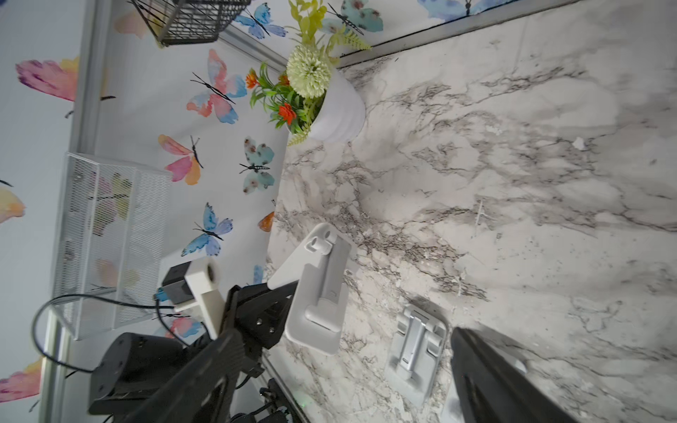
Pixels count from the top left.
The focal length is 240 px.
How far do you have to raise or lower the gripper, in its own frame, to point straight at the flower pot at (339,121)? up by 0.034 meters
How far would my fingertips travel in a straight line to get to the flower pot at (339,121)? 0.364 meters
